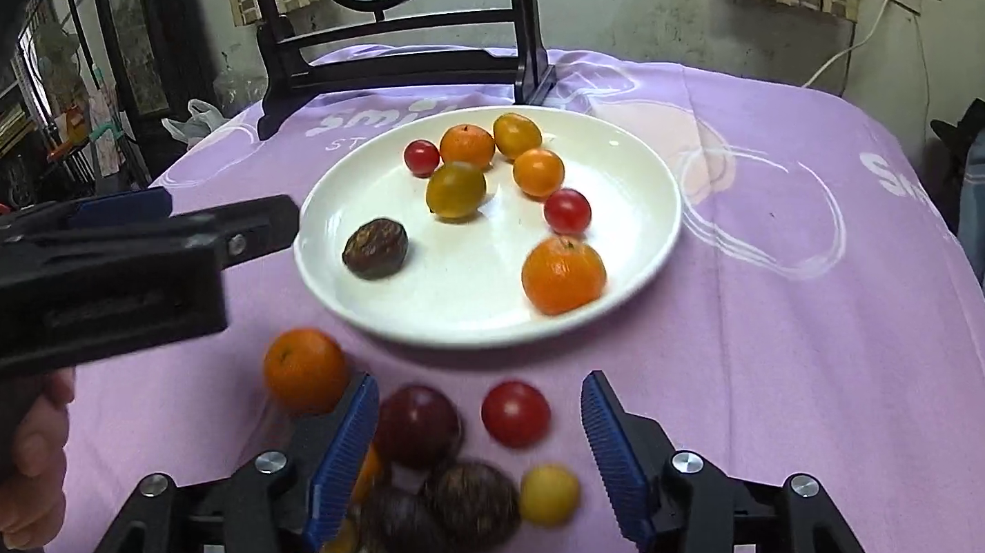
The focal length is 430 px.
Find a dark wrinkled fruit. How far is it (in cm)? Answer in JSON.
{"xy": [377, 248], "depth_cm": 24.8}
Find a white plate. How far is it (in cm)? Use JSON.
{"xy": [457, 292], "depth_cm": 24.7}
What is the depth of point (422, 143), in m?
0.33
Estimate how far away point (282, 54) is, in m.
0.47
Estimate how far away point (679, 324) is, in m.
0.21
